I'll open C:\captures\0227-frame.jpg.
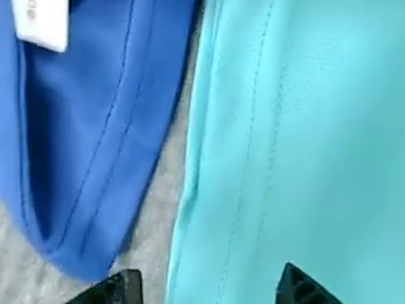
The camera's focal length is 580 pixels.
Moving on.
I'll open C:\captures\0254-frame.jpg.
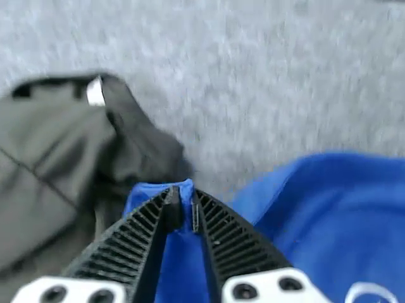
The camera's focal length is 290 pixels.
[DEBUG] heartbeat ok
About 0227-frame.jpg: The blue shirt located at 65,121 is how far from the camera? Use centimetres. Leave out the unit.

14.8

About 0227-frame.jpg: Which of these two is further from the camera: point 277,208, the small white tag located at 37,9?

point 277,208

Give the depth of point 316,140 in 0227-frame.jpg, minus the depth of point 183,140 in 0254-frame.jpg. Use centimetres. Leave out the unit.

-3.2

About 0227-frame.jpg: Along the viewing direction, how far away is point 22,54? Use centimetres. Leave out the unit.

13.3

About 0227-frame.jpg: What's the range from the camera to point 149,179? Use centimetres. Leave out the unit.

15.7

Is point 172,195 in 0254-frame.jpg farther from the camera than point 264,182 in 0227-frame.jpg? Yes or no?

no

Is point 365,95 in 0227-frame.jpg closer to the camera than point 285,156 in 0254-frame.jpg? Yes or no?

yes

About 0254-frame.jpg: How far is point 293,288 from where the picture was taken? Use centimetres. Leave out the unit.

7.4

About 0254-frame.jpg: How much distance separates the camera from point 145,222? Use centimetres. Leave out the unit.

10.4

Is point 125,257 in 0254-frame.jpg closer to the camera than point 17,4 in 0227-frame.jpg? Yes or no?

yes

